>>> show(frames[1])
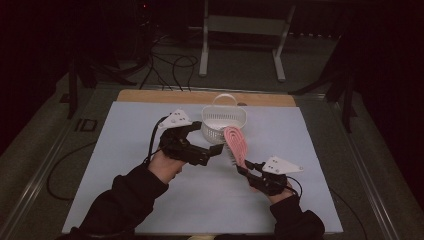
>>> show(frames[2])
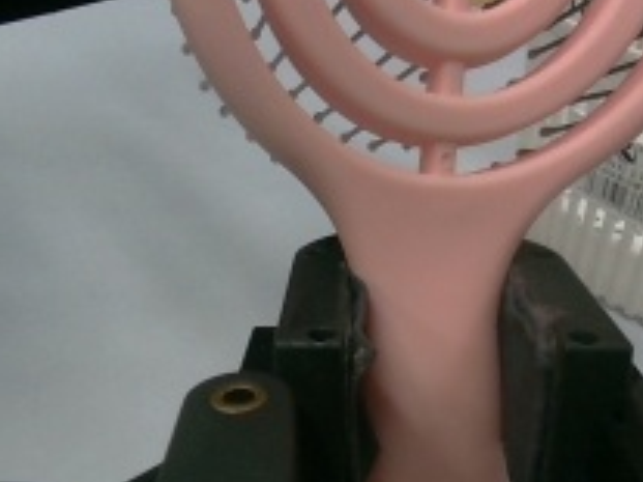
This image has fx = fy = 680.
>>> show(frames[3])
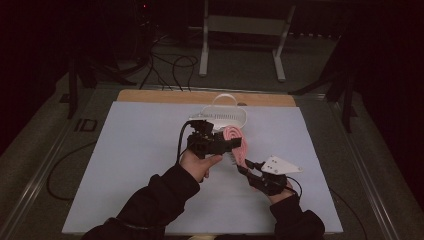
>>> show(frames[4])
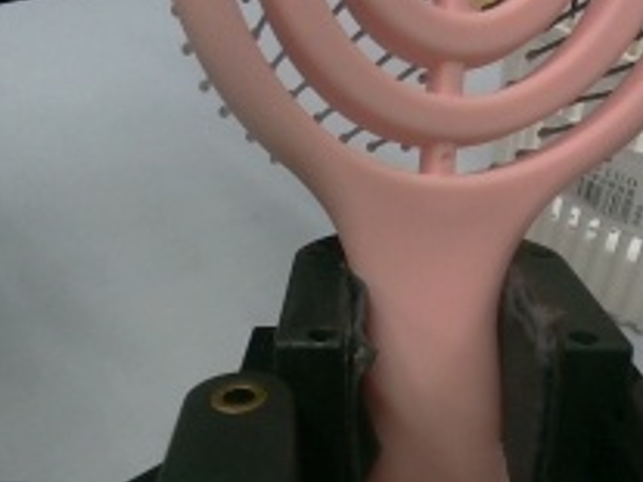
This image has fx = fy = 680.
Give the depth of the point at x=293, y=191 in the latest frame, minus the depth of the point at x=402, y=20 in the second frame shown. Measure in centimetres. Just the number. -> 24.4
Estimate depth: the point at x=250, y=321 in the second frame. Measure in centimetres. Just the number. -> 25.7
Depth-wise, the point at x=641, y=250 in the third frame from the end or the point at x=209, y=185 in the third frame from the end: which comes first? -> point at x=641, y=250 in the third frame from the end
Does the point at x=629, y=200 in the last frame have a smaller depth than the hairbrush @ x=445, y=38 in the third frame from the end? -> No.
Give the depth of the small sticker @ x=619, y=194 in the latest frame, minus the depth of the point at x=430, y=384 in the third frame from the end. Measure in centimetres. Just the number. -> 13.0
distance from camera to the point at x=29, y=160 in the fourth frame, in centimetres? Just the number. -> 34.3
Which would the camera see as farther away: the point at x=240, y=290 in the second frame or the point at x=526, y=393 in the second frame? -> point at x=240, y=290 in the second frame
